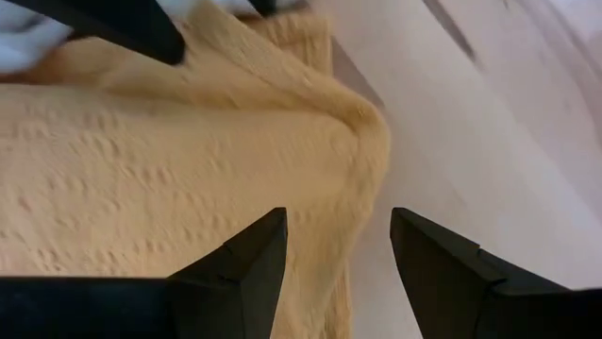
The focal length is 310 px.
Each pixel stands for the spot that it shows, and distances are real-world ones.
**Question:** Compute the norm of the vector from pixel [394, 41] to pixel [275, 231]. A rough figure will do.
**Answer:** 5 inches

**Question:** How far is pixel [235, 260] to pixel [44, 220]? A rough figure will do.
**Answer:** 6 inches

**Question:** Can you tell if pixel [576, 157] is more than 3 inches away from the camera?
**Answer:** yes

**Question:** How far is pixel [235, 260] from me, looking through this camera? A rough figure will do.
**Answer:** 3 inches

